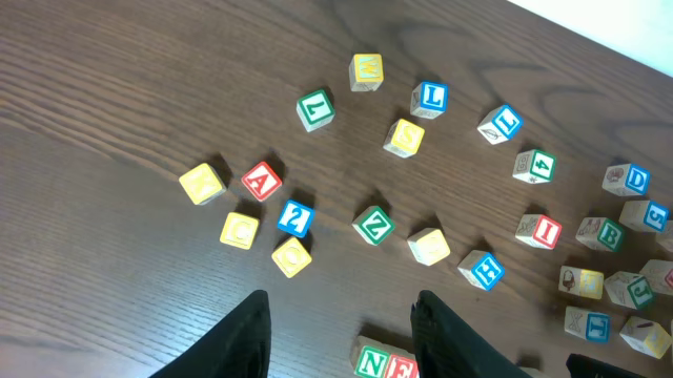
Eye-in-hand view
### Where along the depth axis is pixel <209, 35>, counting from the camera? Reply in plain English.
The photo places pixel <209, 35> at a depth of 14.5 inches.

### Let me know the depth of pixel <586, 36>. Reply in plain English.
The distance from the camera to pixel <586, 36> is 17.5 inches.

### Compute the depth of pixel <645, 60> in camera coordinates. Reply in plain English.
From where the picture was taken, pixel <645, 60> is about 17.9 inches away.

### How far does the camera sit from pixel <524, 140>? Reply in plain English.
From the lens, pixel <524, 140> is about 16.5 inches away.

### What's the z-distance of pixel <617, 275> from the camera? Reply in plain English.
The distance between the lens and pixel <617, 275> is 16.5 inches.

### Give an estimate of the distance between pixel <510, 292> and pixel <209, 35>. Reply in plain English.
Straight-line distance, pixel <510, 292> to pixel <209, 35>: 17.7 inches.

